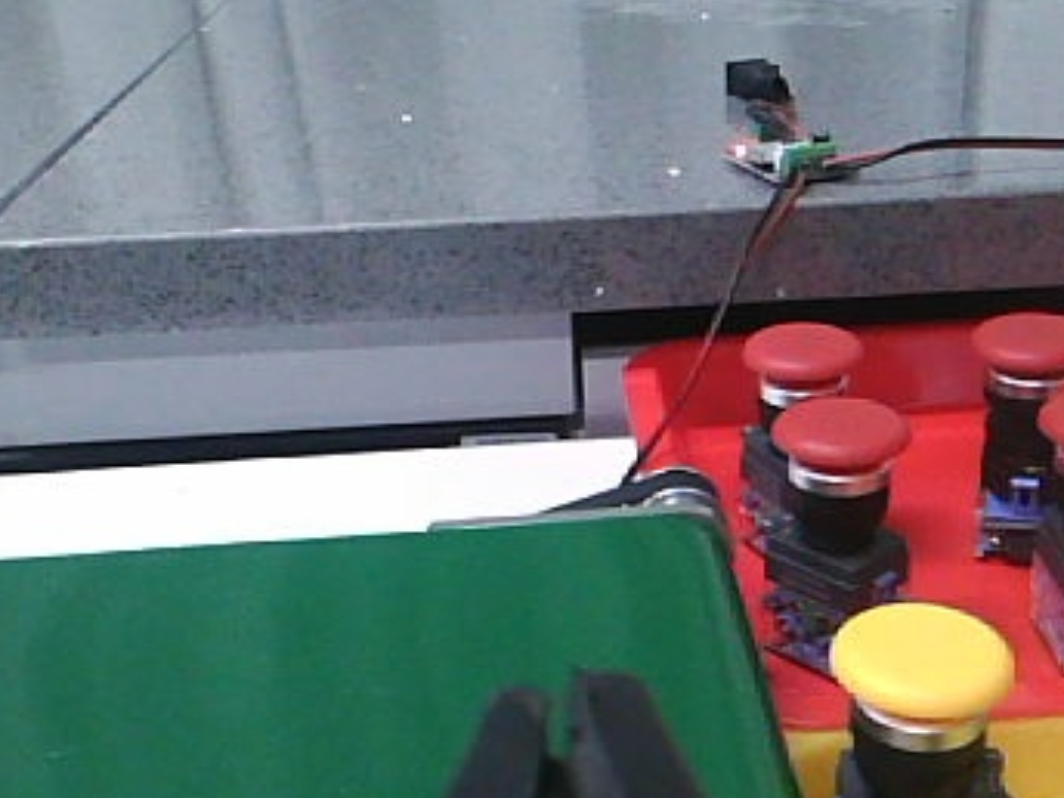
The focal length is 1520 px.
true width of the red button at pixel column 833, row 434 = 4 cm
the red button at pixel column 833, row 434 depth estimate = 42 cm
